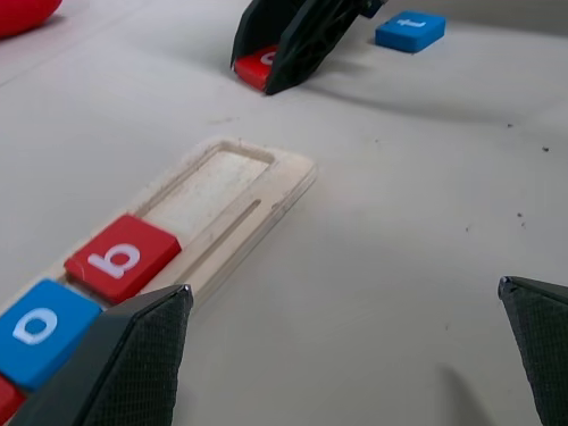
51 mm wide hole, the red block at pixel (122, 259) pass or not
Yes.
